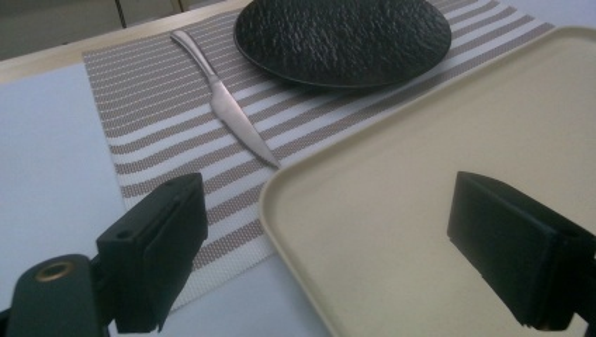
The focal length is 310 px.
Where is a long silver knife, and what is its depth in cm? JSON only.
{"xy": [227, 108], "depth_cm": 25.2}
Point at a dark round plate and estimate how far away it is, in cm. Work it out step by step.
Pixel: (332, 44)
Opposite edges: (236, 44), (450, 44)
Span in pixels = 450 - 236 = 214 px
True span ≈ 19.2 cm
Distance = focal length * true span / span in pixels = 310 * 19.2 / 214 = 27.8 cm
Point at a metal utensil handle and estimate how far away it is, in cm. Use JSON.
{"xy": [179, 35], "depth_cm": 32.6}
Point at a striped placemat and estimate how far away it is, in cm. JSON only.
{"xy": [170, 141], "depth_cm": 23.4}
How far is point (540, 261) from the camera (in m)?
0.07
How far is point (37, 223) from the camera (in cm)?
19.1
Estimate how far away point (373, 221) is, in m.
0.19
